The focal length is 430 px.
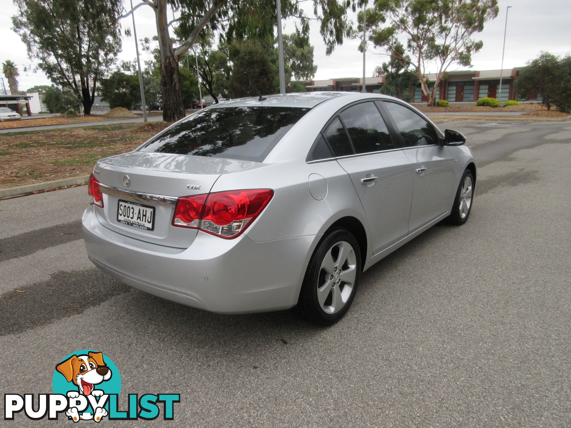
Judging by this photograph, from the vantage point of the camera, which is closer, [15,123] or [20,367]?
[20,367]

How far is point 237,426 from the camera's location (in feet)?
6.96

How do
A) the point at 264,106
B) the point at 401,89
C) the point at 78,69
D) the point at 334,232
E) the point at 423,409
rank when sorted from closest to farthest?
the point at 423,409 → the point at 334,232 → the point at 264,106 → the point at 78,69 → the point at 401,89

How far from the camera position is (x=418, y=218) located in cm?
407

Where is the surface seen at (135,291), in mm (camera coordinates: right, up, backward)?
(-1248, -650, -3584)

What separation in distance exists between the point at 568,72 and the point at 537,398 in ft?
118

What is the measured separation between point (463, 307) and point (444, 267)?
85 centimetres

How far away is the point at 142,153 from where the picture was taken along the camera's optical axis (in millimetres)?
3217

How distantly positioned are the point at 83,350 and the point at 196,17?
65.1 feet

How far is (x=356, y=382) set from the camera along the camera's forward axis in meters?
2.42

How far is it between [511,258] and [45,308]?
166 inches

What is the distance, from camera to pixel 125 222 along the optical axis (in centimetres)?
281

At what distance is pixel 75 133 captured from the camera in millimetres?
17875

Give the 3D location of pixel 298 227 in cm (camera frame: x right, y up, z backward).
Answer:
(8, -8, -259)

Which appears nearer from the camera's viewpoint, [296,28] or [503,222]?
[503,222]

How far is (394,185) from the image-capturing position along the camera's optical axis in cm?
356

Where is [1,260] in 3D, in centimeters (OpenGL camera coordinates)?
(-287, -47, -434)

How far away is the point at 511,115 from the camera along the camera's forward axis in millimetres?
31016

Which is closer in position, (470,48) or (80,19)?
(80,19)

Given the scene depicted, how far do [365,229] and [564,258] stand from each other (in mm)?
2425

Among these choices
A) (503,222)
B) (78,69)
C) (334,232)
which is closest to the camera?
(334,232)

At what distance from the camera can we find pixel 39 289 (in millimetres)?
3641

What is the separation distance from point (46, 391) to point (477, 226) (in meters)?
4.82
